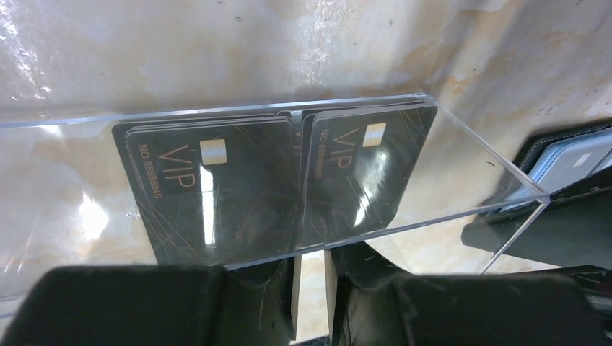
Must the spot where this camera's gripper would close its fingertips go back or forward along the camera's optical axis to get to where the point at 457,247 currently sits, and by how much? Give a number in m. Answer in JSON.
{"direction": "forward", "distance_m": 0.111}

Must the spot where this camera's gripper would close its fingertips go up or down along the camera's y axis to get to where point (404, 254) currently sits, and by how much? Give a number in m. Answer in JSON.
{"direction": "down", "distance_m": 0.043}

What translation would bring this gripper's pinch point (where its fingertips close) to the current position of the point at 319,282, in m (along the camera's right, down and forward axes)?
(0.006, 0.059, 0.075)

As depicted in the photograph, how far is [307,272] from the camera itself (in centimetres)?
21.0

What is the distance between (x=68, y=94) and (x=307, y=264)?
154 millimetres

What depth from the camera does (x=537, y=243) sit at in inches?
5.58

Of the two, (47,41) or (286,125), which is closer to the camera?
(47,41)

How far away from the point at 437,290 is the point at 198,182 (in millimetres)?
107

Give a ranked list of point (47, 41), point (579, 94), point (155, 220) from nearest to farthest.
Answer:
point (47, 41), point (155, 220), point (579, 94)

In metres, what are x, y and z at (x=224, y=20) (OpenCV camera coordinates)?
(-0.025, -0.044, 0.089)

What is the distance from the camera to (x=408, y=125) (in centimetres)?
13.2

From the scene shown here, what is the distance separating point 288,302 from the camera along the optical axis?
7.8cm

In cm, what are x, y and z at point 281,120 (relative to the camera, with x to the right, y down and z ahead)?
(-1.1, -2.0, 11.7)

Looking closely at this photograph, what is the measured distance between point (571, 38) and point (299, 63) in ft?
0.41

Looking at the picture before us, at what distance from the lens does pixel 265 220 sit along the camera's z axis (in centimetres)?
13.6

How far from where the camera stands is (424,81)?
0.13 m

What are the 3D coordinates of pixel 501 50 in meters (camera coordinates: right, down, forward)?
(0.079, -0.051, 0.129)

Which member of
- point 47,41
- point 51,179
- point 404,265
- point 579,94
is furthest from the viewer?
point 404,265

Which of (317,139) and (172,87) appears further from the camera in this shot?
(317,139)

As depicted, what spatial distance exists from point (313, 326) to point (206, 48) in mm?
261

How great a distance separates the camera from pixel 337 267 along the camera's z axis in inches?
3.04

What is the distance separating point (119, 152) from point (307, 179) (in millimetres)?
70

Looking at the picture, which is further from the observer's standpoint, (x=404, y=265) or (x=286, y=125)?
(x=404, y=265)

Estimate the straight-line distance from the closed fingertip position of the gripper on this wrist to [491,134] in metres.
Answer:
0.11

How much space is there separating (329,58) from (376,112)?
0.103 ft

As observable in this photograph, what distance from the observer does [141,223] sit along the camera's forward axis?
0.13 m

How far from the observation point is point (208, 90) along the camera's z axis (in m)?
0.10
